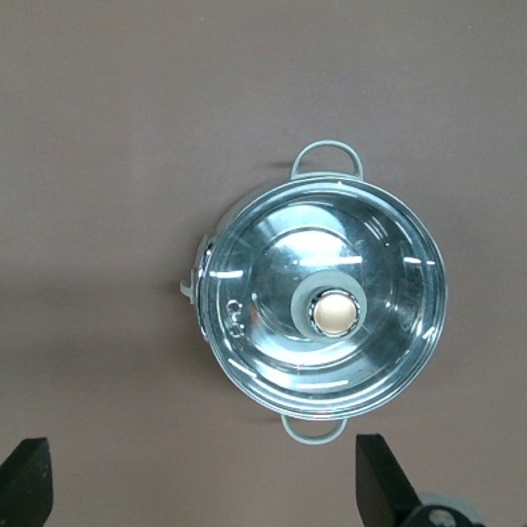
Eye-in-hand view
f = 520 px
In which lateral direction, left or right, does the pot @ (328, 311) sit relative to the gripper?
Right
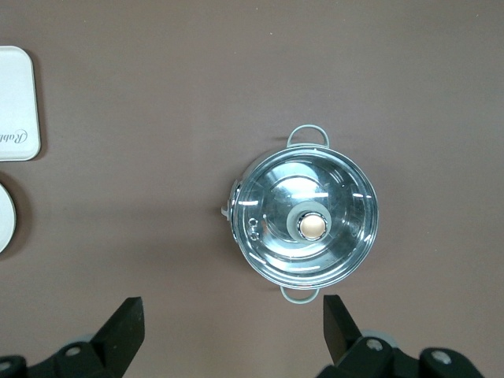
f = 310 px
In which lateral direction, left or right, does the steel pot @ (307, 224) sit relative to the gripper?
Right
